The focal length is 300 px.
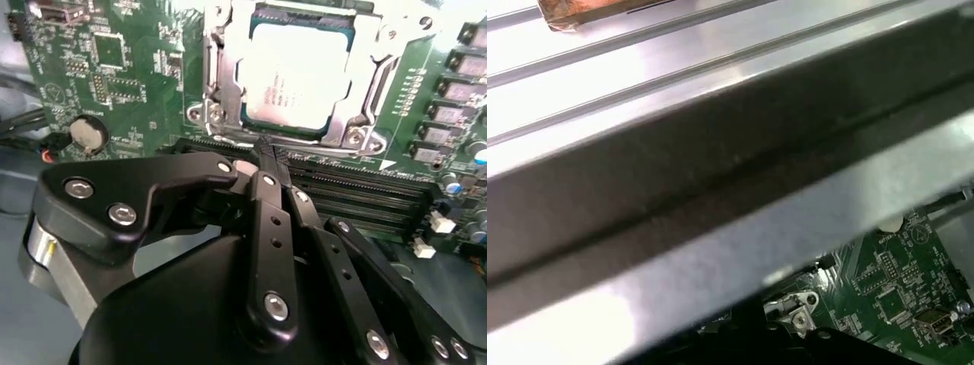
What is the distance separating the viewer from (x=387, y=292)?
0.094 m

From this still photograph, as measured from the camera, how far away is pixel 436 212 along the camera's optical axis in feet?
0.504

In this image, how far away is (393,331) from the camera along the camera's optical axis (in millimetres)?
87

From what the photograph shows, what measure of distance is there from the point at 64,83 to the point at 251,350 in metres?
0.171

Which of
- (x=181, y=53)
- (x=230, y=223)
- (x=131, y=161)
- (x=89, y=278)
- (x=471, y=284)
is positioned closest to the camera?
(x=89, y=278)

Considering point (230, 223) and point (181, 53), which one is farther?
point (181, 53)

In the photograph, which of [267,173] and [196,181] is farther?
[267,173]

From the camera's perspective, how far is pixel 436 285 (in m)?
0.165

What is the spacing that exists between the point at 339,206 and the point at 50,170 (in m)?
0.146

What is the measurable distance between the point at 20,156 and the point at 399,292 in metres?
0.257

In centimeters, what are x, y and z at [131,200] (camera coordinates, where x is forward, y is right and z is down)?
(7.7, -2.8, 0.5)

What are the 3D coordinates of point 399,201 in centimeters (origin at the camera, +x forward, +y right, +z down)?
(16.2, 8.4, 1.1)

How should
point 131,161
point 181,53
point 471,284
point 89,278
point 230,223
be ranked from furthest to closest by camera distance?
1. point 471,284
2. point 181,53
3. point 230,223
4. point 131,161
5. point 89,278

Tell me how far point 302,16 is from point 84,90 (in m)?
0.122

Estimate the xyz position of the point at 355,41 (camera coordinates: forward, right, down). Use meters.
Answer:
(0.120, 0.046, -0.056)

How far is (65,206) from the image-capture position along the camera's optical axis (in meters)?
0.066

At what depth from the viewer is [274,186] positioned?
117mm

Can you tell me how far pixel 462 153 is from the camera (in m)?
0.144

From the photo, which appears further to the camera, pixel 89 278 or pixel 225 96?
pixel 225 96

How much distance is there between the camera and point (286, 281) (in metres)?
0.070

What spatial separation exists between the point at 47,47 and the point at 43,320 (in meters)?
0.136

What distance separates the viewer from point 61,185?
2.77 inches

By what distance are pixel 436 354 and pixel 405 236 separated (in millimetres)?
109
